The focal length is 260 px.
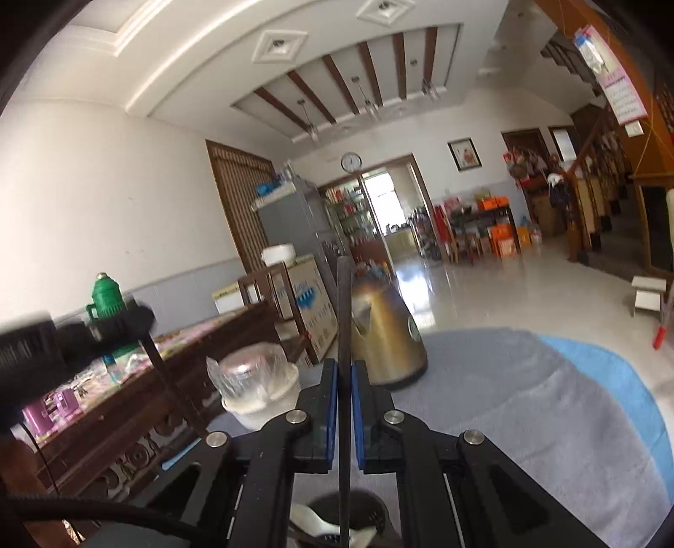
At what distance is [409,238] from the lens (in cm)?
436.4

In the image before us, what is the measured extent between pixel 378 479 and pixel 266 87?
294.1 cm

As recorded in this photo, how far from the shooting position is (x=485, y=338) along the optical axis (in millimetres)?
485

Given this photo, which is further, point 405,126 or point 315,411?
point 405,126

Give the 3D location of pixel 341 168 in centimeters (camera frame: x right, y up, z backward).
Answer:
(-0.4, 214.5, -395.8)

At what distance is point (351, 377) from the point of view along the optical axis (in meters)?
0.11

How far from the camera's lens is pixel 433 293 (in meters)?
2.77

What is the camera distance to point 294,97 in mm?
2253

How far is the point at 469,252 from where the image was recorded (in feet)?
11.49

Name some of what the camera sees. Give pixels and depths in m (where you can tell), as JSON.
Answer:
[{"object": "holder", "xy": [367, 512], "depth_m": 0.150}, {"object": "white spoon", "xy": [316, 523]}]

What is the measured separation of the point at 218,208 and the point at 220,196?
16.1 centimetres

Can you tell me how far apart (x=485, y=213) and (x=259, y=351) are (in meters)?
3.65

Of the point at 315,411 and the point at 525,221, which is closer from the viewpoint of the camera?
the point at 315,411

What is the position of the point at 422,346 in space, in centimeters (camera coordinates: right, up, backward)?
(15.1, -9.1, -46.0)

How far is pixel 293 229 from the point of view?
8.989 feet

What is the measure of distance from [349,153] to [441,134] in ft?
5.15

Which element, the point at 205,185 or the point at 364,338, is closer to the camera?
the point at 364,338

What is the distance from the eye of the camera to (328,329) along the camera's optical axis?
238.8 centimetres
